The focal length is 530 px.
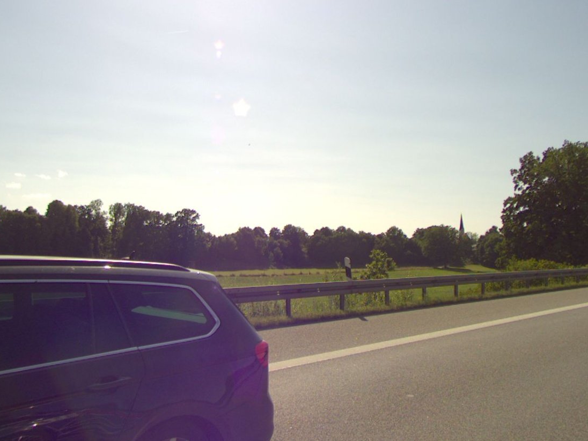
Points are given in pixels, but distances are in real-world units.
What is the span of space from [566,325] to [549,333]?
1479mm

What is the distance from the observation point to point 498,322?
1146 cm

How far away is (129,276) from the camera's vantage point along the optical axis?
2662mm

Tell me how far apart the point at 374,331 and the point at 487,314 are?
4398 mm

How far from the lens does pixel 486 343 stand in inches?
349

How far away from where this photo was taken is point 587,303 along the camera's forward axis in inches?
627

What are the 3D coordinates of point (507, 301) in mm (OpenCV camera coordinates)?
(5872, 2224, 15947)

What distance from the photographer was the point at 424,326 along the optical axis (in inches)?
419

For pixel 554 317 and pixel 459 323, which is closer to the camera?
pixel 459 323

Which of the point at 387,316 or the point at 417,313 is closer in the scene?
the point at 387,316

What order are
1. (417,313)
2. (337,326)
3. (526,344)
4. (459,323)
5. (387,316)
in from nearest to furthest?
(526,344)
(337,326)
(459,323)
(387,316)
(417,313)

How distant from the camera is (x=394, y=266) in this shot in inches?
1160

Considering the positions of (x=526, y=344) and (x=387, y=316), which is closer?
(x=526, y=344)

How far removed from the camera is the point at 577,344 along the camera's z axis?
9.10m

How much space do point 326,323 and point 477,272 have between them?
29.4 feet

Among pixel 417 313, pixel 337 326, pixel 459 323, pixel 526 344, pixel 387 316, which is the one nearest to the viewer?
pixel 526 344

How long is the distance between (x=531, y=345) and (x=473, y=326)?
2.49m

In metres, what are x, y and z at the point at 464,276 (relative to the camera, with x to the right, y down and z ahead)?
(5.18, 1.70, 17.41)

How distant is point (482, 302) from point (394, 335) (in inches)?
278

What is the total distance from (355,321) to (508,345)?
2.96 metres

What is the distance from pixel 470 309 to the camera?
13.7 m

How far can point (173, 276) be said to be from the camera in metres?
2.91

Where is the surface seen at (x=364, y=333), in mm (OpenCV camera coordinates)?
(1163, 1884, 9366)
